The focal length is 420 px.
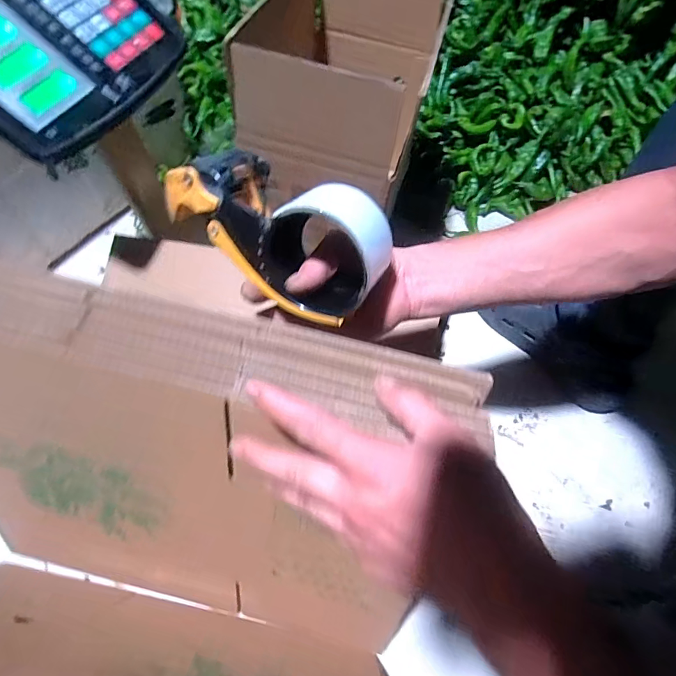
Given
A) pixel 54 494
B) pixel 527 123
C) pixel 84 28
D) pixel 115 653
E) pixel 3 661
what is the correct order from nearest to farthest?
pixel 3 661, pixel 115 653, pixel 54 494, pixel 84 28, pixel 527 123

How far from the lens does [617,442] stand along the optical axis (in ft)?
1.96

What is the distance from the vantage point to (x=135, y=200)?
59.1cm

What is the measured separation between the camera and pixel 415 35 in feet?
1.85

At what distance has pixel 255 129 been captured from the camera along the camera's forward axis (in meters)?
0.42

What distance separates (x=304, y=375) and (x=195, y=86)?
0.80 meters

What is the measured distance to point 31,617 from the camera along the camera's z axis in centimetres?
37.3

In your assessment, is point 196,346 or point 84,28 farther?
point 84,28

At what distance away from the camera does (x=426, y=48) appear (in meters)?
0.57

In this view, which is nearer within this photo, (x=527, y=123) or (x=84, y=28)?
(x=84, y=28)

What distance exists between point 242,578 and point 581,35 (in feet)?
3.39

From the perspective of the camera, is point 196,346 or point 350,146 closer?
point 196,346

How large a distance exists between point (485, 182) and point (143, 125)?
60.9 centimetres

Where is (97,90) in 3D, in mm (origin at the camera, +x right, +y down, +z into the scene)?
(-249, -256, 434)

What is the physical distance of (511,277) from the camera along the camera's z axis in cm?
34.3

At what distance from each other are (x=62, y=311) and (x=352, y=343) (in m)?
0.21

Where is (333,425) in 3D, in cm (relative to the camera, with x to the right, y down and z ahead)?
(-0.2, 4.8, 22.9)

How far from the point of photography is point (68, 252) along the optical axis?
71.6cm

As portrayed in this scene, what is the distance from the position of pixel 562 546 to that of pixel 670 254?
382 millimetres

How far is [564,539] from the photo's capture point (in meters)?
0.53

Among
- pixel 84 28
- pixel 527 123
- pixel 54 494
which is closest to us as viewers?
pixel 54 494

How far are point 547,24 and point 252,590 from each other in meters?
1.02

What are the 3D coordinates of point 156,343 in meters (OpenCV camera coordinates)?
(-0.123, 0.004, 0.284)
